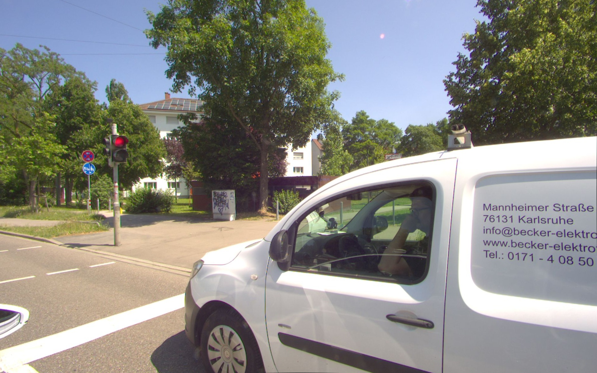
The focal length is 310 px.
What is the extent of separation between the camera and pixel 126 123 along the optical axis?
28.4 metres

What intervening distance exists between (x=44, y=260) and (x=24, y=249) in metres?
2.27

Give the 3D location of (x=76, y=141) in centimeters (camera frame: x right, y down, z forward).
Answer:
(-2416, -533, 3317)

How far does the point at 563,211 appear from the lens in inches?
52.6

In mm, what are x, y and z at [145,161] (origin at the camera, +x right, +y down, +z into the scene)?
(-14723, -2831, 29244)

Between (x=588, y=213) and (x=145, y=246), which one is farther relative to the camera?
(x=145, y=246)

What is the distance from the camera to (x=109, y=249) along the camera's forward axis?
818cm

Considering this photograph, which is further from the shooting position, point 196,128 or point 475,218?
point 196,128

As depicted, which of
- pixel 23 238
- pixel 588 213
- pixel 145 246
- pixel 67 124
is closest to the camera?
pixel 588 213

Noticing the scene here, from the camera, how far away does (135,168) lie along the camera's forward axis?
28.7m

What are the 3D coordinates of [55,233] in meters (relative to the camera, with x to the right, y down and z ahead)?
(-8.19, 1.33, 10.26)

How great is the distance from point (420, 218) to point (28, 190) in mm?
45445

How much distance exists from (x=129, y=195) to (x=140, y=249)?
13.8 m

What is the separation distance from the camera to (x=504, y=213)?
1.44 m

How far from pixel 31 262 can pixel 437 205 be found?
858cm

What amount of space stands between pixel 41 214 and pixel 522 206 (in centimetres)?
2221

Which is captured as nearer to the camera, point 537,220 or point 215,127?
point 537,220

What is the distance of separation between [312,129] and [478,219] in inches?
595

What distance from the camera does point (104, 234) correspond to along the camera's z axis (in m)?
10.5

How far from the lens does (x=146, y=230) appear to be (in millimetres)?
11328

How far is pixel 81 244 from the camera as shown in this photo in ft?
29.6

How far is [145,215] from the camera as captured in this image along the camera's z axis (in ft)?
56.9

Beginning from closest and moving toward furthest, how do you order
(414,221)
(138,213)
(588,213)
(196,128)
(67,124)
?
1. (588,213)
2. (414,221)
3. (196,128)
4. (138,213)
5. (67,124)
